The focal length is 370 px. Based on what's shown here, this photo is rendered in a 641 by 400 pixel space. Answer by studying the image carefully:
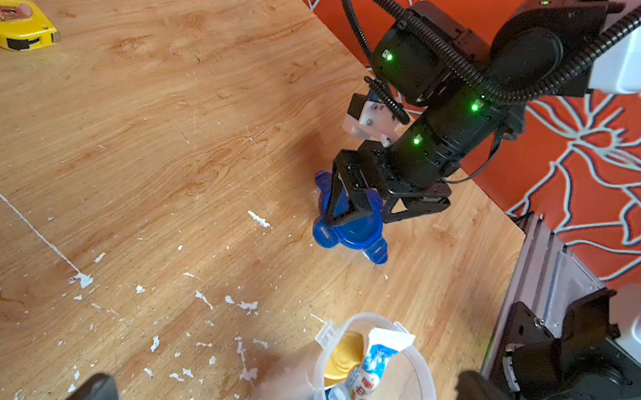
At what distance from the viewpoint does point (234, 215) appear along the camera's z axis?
38.9 cm

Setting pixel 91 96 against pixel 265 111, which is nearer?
pixel 91 96

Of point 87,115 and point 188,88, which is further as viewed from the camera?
point 188,88

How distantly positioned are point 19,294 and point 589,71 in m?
0.439

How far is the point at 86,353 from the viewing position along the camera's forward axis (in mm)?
269

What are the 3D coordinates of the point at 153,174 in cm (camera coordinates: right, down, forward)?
(-17.2, -2.5, 36.2)

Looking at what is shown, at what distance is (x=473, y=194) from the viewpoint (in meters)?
0.637

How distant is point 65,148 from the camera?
1.076 feet

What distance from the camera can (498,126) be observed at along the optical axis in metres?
0.328

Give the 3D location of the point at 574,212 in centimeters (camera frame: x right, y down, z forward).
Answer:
(43.1, 1.8, 67.5)

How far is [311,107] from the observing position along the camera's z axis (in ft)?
1.767

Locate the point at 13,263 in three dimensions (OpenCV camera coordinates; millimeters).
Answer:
(-242, 47, 268)

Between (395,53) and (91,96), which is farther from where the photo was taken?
(91,96)

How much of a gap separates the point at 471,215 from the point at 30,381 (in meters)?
0.573

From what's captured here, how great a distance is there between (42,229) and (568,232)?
0.782 meters

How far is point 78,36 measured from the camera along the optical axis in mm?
393

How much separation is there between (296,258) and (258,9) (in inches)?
16.22

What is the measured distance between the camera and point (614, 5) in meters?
0.255

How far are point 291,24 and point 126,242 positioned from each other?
45.7cm

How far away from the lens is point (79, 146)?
1.101ft

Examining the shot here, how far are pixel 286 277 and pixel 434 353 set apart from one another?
7.51 inches

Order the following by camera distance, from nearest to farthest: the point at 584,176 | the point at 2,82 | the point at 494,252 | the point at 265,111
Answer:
1. the point at 2,82
2. the point at 265,111
3. the point at 494,252
4. the point at 584,176

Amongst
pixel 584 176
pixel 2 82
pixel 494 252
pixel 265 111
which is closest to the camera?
pixel 2 82
